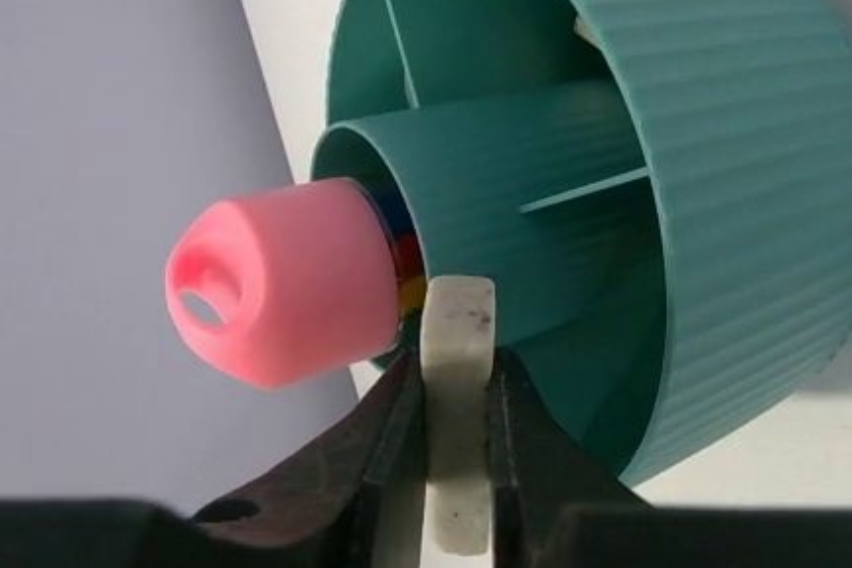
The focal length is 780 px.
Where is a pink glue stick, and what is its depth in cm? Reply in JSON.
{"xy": [290, 265], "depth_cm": 15.2}
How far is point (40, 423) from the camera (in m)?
0.507
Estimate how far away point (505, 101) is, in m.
0.188
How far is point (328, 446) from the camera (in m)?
0.095
